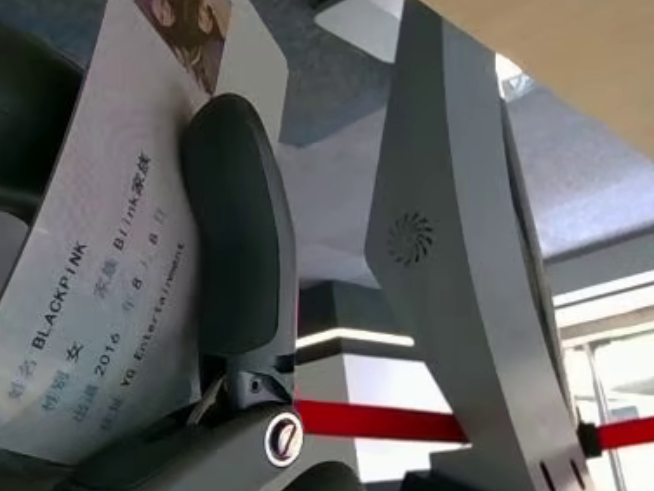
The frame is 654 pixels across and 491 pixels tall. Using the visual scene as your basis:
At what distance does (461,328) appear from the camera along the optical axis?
1.208 meters

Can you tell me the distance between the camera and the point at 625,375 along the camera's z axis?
353.1 cm

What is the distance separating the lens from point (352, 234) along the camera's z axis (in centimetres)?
284.2

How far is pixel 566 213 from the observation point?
2916mm

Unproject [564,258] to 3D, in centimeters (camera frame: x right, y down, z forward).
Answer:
(103.2, 6.5, 347.4)

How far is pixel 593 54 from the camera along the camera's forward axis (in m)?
0.333

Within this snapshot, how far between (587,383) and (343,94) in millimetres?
2335

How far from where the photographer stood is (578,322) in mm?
3649

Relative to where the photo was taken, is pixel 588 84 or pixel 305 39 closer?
pixel 588 84

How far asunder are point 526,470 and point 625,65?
871 millimetres

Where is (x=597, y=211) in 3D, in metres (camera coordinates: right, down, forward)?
(0.984, -0.119, 2.929)

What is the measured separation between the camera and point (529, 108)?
2082 mm

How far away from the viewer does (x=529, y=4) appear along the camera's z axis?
29.0 cm

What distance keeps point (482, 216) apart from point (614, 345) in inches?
100.29

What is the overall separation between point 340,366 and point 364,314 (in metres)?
0.286
